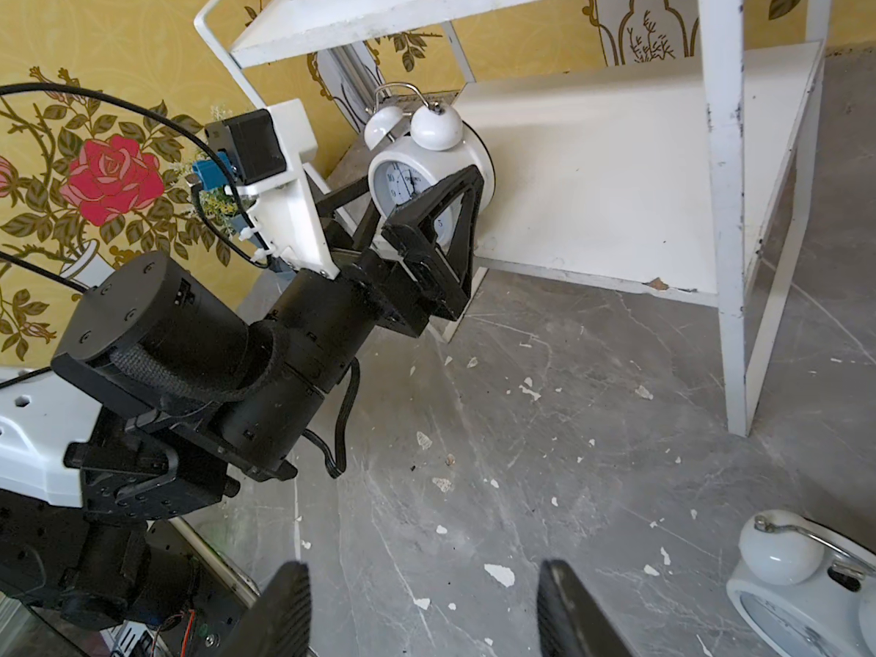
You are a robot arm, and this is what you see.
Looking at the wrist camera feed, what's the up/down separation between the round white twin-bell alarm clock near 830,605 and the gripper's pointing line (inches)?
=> 5.5 inches down
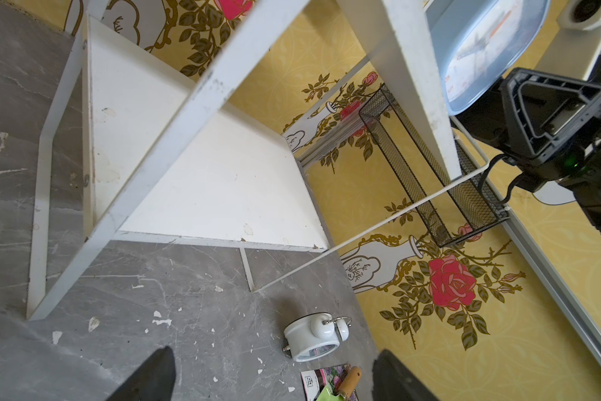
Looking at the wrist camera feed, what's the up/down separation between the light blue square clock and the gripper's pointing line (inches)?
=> 4.7 inches up
